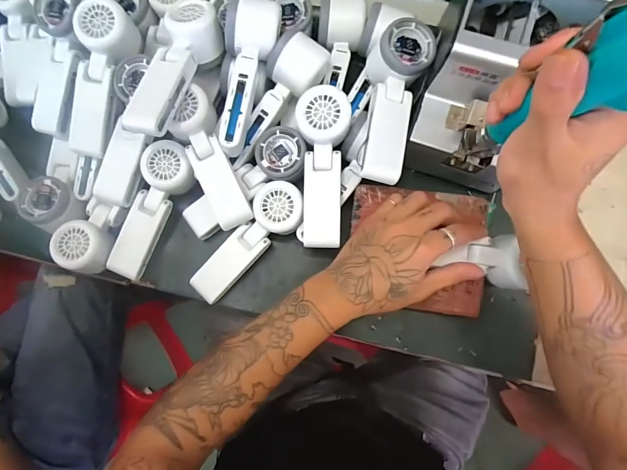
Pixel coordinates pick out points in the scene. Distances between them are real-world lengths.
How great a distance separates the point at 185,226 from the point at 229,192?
0.082 metres

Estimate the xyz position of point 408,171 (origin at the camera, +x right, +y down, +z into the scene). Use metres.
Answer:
(0.115, -0.078, 0.458)

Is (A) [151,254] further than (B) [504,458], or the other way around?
(B) [504,458]

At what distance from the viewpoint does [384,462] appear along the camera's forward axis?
50.6 centimetres

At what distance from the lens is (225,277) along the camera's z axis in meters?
0.412

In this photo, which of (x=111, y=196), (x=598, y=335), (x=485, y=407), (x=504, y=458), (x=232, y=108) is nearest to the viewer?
(x=598, y=335)

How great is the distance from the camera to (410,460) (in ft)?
1.671

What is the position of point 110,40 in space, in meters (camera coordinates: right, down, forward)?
(-0.222, -0.213, 0.374)

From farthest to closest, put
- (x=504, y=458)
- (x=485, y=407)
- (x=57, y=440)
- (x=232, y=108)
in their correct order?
(x=504, y=458), (x=485, y=407), (x=57, y=440), (x=232, y=108)

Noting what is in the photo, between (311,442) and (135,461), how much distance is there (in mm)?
259

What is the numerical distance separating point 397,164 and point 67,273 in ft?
1.762

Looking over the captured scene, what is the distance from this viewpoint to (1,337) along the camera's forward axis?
19.47 inches

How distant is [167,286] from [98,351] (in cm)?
23.9

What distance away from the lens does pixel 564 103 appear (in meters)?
0.221

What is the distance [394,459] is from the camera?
508 mm

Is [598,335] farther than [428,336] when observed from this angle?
No

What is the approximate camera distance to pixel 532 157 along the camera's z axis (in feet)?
0.836

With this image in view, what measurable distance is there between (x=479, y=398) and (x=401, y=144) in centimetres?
44.0

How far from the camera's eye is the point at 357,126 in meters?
0.414

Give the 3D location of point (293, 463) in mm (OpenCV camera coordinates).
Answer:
(-27, 300, 473)

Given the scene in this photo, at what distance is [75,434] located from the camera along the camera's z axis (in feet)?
1.621

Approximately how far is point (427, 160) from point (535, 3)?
17.1cm
